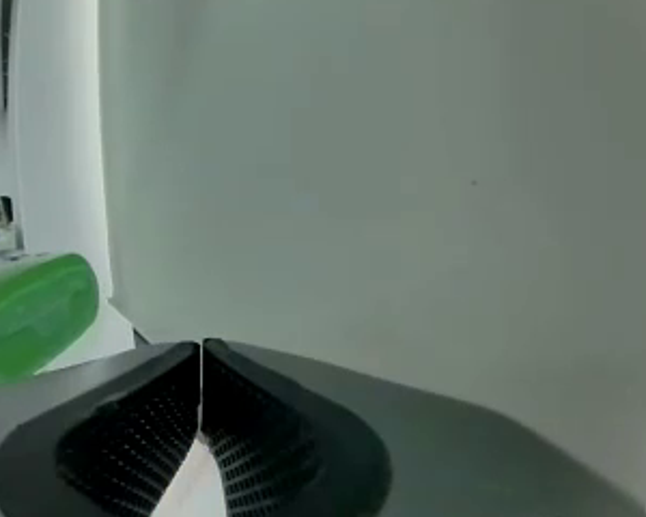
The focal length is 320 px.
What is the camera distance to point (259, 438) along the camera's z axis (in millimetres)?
88

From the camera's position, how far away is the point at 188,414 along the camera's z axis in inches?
4.01

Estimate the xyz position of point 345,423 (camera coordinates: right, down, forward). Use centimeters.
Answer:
(0.7, 3.7, 7.6)

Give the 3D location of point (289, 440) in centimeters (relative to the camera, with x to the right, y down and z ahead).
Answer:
(-0.6, 4.5, 8.0)

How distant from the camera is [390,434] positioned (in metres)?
0.07

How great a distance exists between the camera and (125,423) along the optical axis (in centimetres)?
6.8

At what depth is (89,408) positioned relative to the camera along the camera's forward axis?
0.06 m

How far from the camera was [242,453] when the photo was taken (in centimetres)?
9.5

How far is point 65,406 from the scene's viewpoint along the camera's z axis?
5.7cm

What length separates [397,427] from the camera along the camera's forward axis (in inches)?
2.98

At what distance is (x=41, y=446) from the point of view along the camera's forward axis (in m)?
0.04
